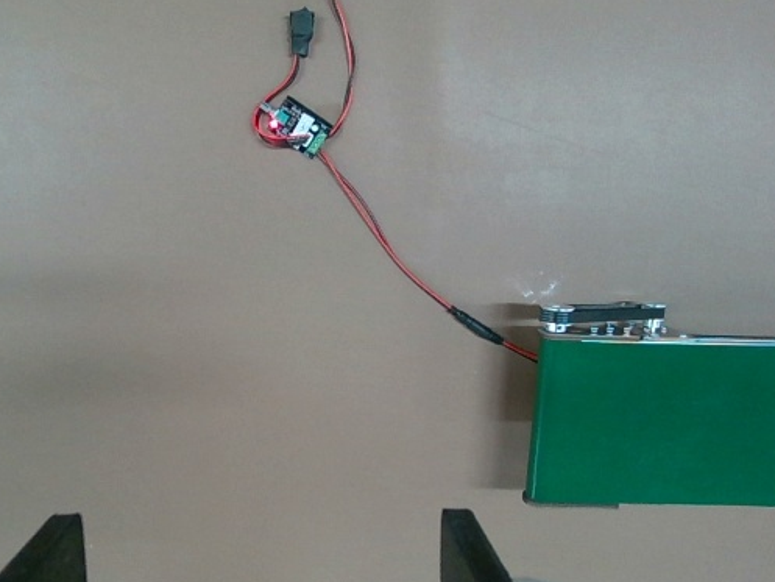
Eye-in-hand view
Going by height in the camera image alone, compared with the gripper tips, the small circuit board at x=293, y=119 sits higher.
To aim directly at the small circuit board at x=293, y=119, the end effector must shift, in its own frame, up.
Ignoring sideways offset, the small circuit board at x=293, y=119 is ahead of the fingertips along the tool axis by 387 mm.
